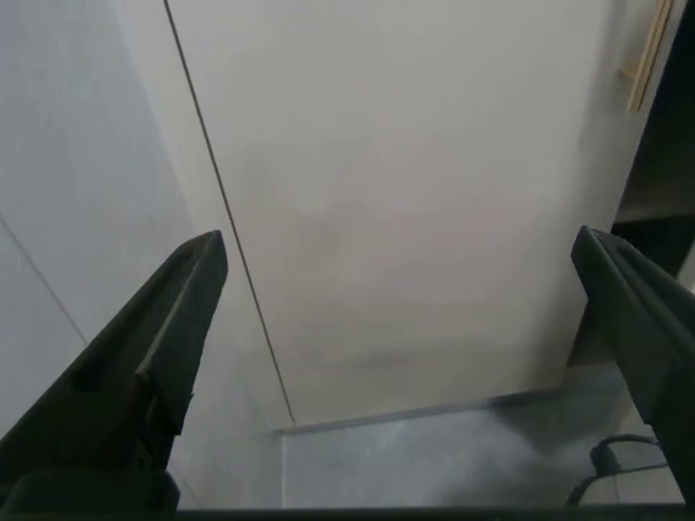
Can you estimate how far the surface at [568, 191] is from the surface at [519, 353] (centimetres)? 27.1 cm.
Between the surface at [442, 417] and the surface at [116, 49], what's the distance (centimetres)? 63.1 cm.
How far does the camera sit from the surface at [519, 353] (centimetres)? 65.6 cm.
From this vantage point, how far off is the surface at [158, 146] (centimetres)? 39.0 cm.
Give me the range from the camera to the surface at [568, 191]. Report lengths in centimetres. 47.8 cm.
